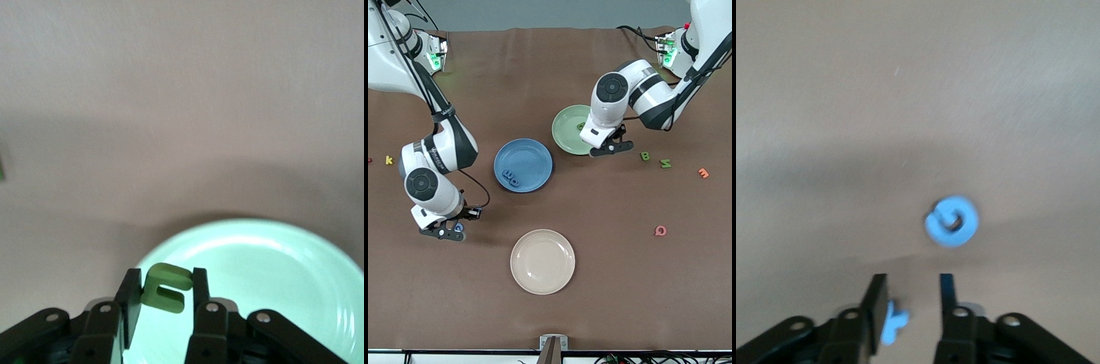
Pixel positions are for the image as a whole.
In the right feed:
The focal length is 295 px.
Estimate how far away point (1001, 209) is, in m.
0.197
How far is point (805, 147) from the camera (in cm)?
18.9
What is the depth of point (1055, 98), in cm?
18.5
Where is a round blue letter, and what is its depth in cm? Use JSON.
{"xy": [952, 221], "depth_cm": 19.1}
